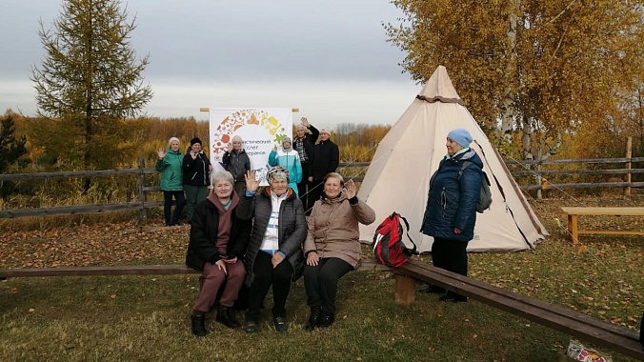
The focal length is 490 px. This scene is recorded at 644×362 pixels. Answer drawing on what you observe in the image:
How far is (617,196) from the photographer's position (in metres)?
13.2

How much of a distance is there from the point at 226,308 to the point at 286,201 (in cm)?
105

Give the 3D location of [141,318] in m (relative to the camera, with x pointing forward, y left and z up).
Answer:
(4.33, 1.60, -1.22)

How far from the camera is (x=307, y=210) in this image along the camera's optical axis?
27.7 ft

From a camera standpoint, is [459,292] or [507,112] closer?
[459,292]

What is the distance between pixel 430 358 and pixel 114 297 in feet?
10.6

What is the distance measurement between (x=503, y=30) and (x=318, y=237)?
10.8m

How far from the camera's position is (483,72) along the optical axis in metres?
13.4

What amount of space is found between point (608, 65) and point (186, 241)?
12.2 m

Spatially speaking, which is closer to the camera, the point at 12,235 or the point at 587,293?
the point at 587,293

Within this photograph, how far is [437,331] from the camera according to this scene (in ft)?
13.2

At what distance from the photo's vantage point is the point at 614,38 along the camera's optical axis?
1305 cm

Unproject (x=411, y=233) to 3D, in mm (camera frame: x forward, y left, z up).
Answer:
(6879, -1252, -743)

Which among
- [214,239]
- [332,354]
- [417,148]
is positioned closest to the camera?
[332,354]

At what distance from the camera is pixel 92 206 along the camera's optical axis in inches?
339

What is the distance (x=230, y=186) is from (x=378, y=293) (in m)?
1.92

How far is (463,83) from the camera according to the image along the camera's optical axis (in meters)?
14.3

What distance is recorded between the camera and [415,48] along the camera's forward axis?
571 inches

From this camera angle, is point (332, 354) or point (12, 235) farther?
point (12, 235)

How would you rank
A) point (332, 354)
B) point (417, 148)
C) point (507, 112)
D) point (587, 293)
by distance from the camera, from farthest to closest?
1. point (507, 112)
2. point (417, 148)
3. point (587, 293)
4. point (332, 354)

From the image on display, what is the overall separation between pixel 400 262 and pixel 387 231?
309mm

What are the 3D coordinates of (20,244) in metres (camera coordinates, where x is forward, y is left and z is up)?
(7.77, 4.79, -1.01)

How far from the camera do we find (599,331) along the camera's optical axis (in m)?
2.94
